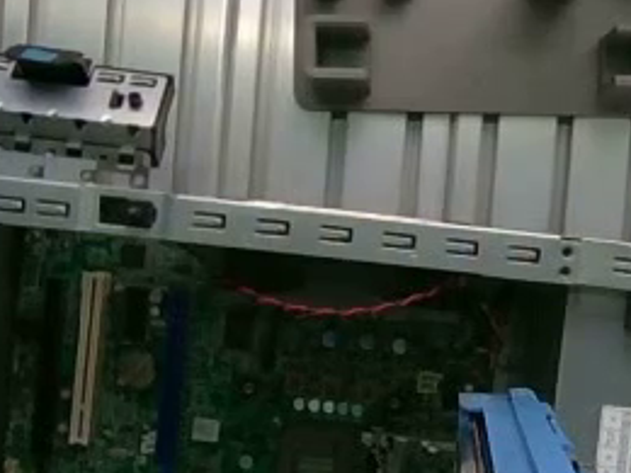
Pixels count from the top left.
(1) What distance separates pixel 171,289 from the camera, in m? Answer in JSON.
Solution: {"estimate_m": 0.497}
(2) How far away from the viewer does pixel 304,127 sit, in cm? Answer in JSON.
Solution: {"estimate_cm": 51.0}
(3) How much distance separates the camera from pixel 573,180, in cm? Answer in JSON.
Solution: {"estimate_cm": 49.5}
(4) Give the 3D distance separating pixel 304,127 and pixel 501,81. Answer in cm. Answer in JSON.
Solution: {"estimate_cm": 10.5}
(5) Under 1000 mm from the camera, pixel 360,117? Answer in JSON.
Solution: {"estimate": true}
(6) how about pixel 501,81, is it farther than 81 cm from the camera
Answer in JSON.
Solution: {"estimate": false}
